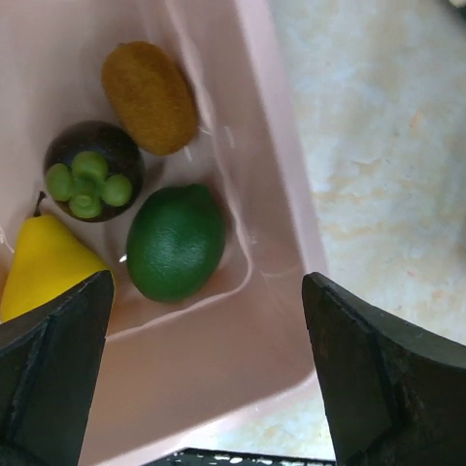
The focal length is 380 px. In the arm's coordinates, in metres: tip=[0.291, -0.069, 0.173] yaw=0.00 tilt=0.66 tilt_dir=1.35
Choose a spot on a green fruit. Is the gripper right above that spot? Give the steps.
Green fruit: at (176, 238)
Spot straight below the gripper: (183, 229)
Gap right in the picture: about -0.005 m
Gap up in the picture: about -0.005 m
Picture right, in the arm's axes = (cos(yaw), sin(yaw)) = (cos(0.00), sin(0.00)) = (1.000, 0.000)
Picture up, in the arm's axes = (-sin(yaw), cos(yaw)) = (0.000, 1.000)
Move = gap right * picture right + gap up * picture up = -0.005 * (1.000, 0.000) + (-0.005) * (0.000, 1.000) = (-0.005, -0.005) m
Goal = tip + move = (0.291, -0.069) + (-0.005, -0.005) = (0.286, -0.074) m
Length of the move = sqrt((-0.005)^2 + (-0.005)^2) = 0.007 m
Lined up (within 0.02 m)? 0.007 < 0.02, so yes
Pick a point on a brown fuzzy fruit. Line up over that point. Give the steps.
Brown fuzzy fruit: at (146, 86)
Spot straight below the gripper: (183, 229)
Gap right in the picture: about -0.021 m
Gap up in the picture: about 0.085 m
Picture right, in the arm's axes = (cos(yaw), sin(yaw)) = (cos(0.00), sin(0.00)) = (1.000, 0.000)
Picture up, in the arm's axes = (-sin(yaw), cos(yaw)) = (0.000, 1.000)
Move = gap right * picture right + gap up * picture up = -0.021 * (1.000, 0.000) + 0.085 * (0.000, 1.000) = (-0.021, 0.085) m
Goal = tip + move = (0.291, -0.069) + (-0.021, 0.085) = (0.270, 0.016) m
Length of the move = sqrt((-0.021)^2 + 0.085^2) = 0.088 m
Already lined up (within 0.02 m)? 0.088 >= 0.02, so no
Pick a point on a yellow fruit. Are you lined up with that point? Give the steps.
Yellow fruit: at (50, 262)
Spot straight below the gripper: (183, 229)
Gap right in the picture: about -0.088 m
Gap up in the picture: about -0.023 m
Picture right, in the arm's axes = (cos(yaw), sin(yaw)) = (cos(0.00), sin(0.00)) = (1.000, 0.000)
Picture up, in the arm's axes = (-sin(yaw), cos(yaw)) = (0.000, 1.000)
Move = gap right * picture right + gap up * picture up = -0.088 * (1.000, 0.000) + (-0.023) * (0.000, 1.000) = (-0.088, -0.023) m
Goal = tip + move = (0.291, -0.069) + (-0.088, -0.023) = (0.203, -0.092) m
Length of the move = sqrt((-0.088)^2 + (-0.023)^2) = 0.091 m
Lined up (within 0.02 m)? 0.091 >= 0.02, so no
